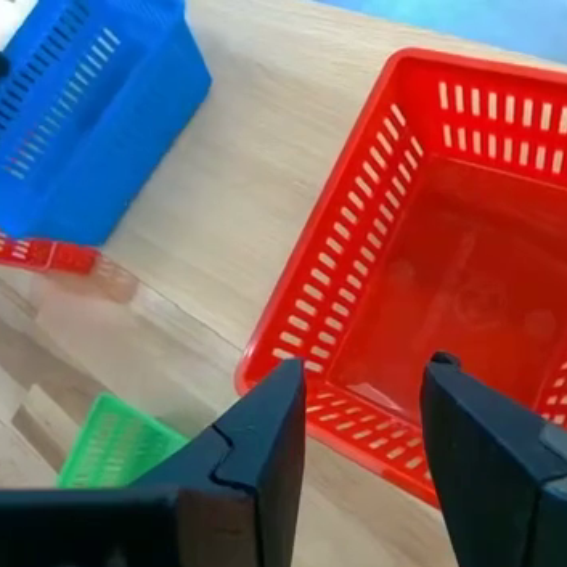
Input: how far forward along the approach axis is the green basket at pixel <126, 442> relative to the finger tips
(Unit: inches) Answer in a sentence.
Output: The gripper's remaining advance to be level with the green basket at pixel <126, 442> is 10.6 inches.
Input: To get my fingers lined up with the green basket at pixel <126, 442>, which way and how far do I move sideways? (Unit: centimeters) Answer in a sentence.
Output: Seen from the wrist camera, the green basket at pixel <126, 442> is offset from the fingertips by 17.0 centimeters left.
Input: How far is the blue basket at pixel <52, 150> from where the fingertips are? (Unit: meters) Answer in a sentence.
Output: The blue basket at pixel <52, 150> lies roughly 0.325 meters from the fingertips.
